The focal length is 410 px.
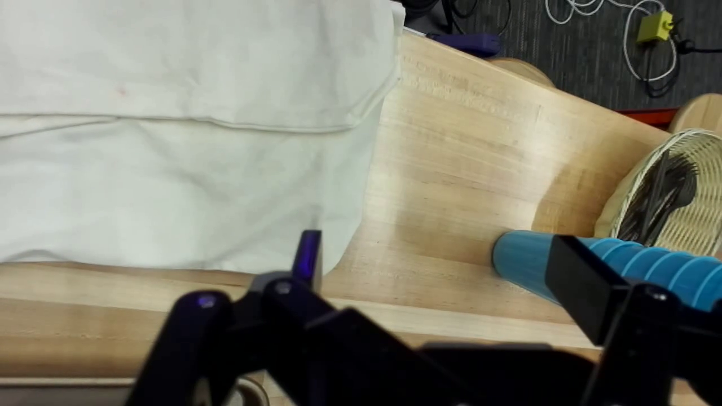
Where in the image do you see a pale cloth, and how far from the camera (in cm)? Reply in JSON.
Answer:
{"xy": [186, 192], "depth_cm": 32.3}

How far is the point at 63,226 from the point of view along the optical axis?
29.9 centimetres

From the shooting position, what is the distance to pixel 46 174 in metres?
0.29

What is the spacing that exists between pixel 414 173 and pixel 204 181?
7.59 inches

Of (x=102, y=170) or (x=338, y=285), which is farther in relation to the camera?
(x=338, y=285)

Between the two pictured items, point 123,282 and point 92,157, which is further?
point 123,282

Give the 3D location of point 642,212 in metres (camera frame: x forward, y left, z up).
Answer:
(0.493, -0.335, -0.012)

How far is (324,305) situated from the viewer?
4.14 inches

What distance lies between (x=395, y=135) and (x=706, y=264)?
0.25 metres

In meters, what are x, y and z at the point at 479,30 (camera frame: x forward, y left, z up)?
(1.573, -0.449, 0.656)

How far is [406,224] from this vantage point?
40.6cm

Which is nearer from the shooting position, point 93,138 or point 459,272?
point 93,138

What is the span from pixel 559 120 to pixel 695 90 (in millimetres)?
2193

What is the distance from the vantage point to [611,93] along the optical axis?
1.84 m

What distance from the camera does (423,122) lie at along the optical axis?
405 millimetres

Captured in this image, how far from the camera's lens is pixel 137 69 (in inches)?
12.03

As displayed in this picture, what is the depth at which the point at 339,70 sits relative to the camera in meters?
0.35

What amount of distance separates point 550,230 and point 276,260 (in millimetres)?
317
